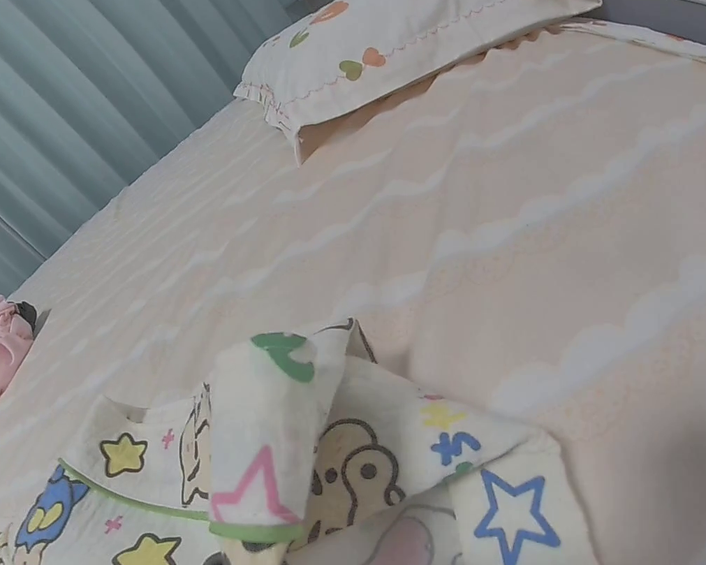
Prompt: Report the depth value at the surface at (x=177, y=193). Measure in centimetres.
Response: 53.3 centimetres

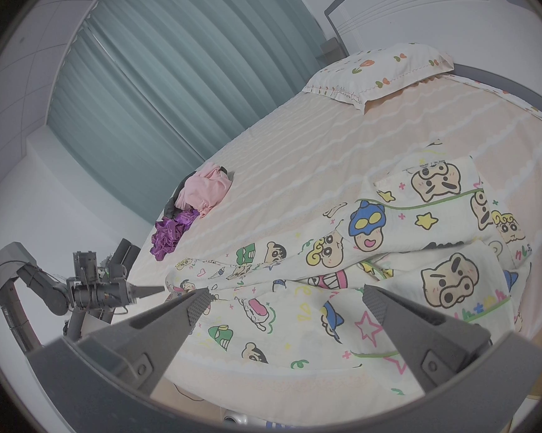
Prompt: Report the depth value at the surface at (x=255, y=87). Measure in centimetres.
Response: 118.3 centimetres

